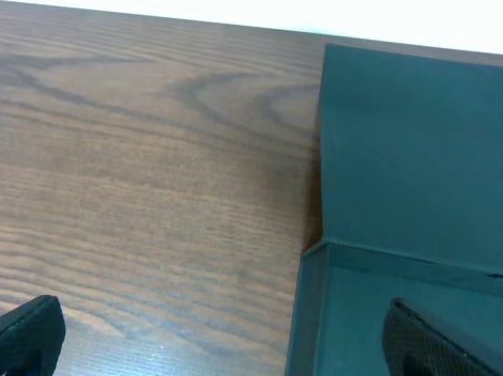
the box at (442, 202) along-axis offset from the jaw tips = 0.175 metres.
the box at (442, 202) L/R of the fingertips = Right.
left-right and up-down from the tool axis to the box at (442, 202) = Right: 0.179 metres and down: 0.057 metres.
